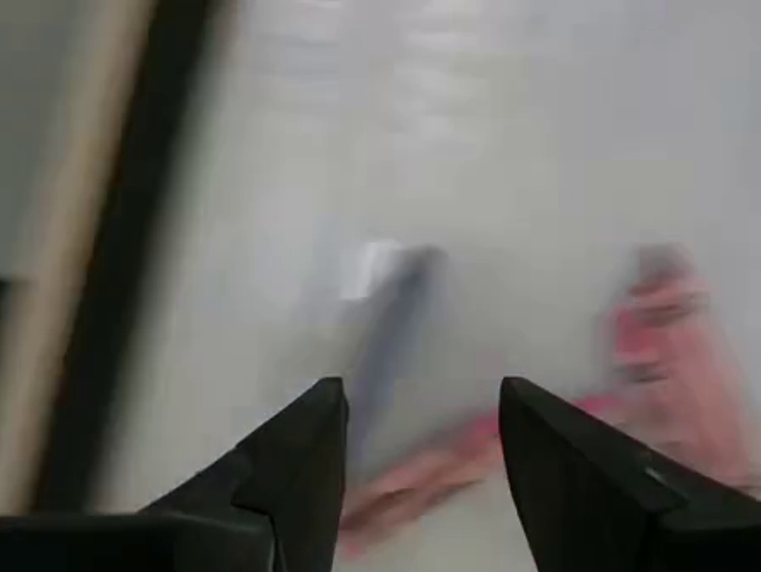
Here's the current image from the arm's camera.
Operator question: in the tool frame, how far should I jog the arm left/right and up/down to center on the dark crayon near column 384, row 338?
left: 0.6 cm, then down: 2.4 cm

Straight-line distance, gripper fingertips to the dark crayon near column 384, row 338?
9.2 cm

